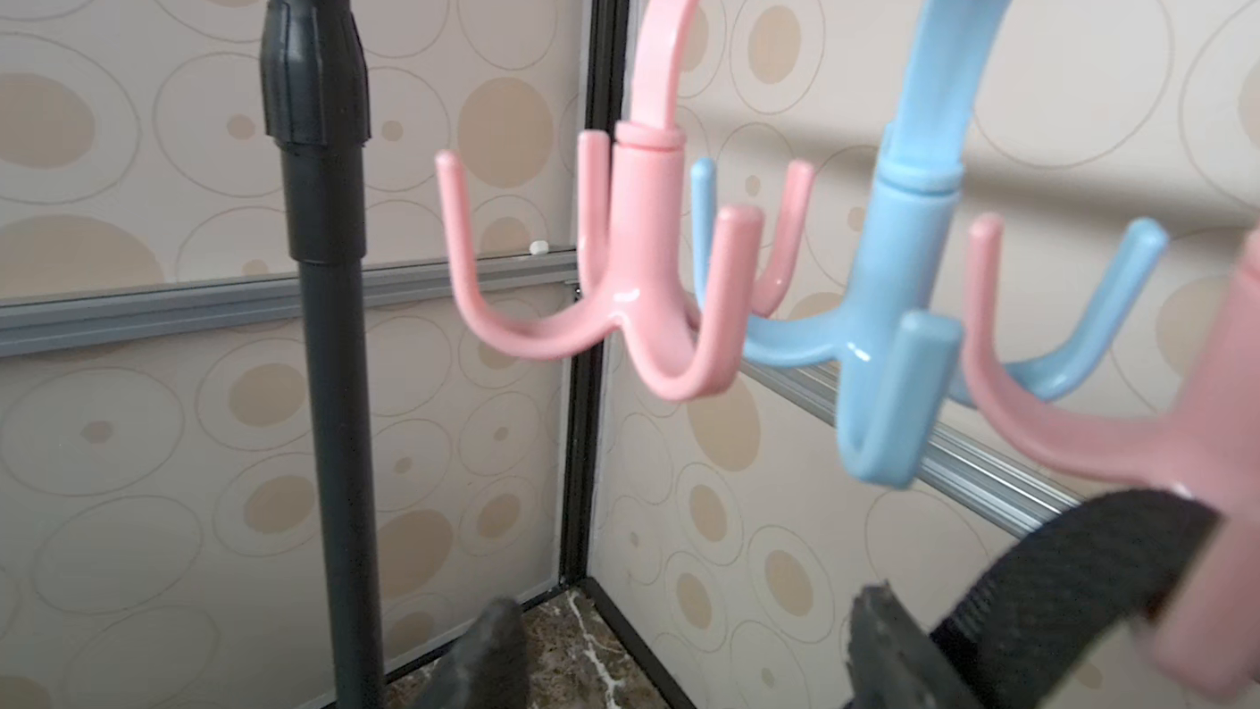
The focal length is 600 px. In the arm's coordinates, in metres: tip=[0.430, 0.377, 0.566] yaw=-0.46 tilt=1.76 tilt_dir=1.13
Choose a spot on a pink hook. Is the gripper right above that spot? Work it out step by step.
Pink hook: pixel (646, 215)
Where the gripper would land: (691, 623)
Offset right in the picture ≈ -0.014 m
Offset up in the picture ≈ 0.023 m
Picture right, in the arm's axes = (cos(yaw), sin(yaw)) = (cos(-0.46), sin(-0.46)) = (0.896, -0.444)
Picture up, in the arm's axes = (-sin(yaw), cos(yaw)) = (0.444, 0.896)
Move = offset right × picture right + offset up × picture up = -0.014 × (0.896, -0.444) + 0.023 × (0.444, 0.896) = (-0.002, 0.027) m
Target = tip + move = (0.430, 0.377) + (-0.002, 0.027) = (0.428, 0.404) m
Length of the move = √((-0.002)² + 0.027²) = 0.027 m
Lined up (within 0.02 m)? 0.027 ≥ 0.02, so no
